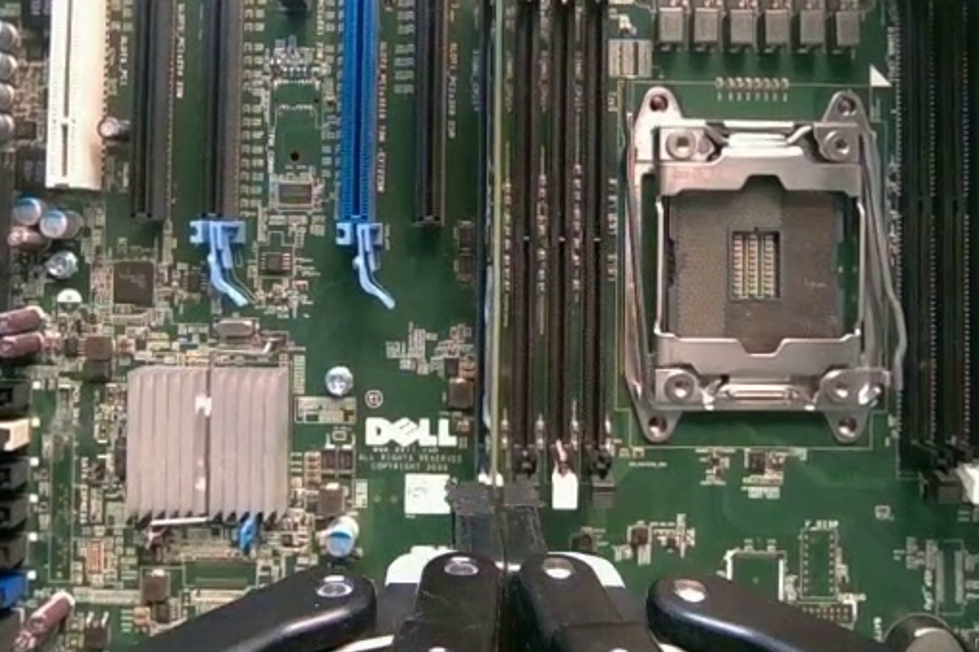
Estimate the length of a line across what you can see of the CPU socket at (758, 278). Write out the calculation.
Physical size: about 8.4 cm
Opposite edges: (758, 122), (758, 410)
Apparent size = 410 - 122 = 288 px
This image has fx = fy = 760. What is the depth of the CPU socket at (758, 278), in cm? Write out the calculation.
Depth = focal length * physical size / apparent size = 760 * 8.4 / 288 = 22.2 cm
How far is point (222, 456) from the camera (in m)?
0.215
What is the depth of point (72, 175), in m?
0.211
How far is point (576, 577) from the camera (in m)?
0.095
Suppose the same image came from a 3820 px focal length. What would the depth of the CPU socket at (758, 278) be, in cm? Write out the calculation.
Depth = focal length * physical size / apparent size = 3820 * 8.4 / 288 = 111.4 cm
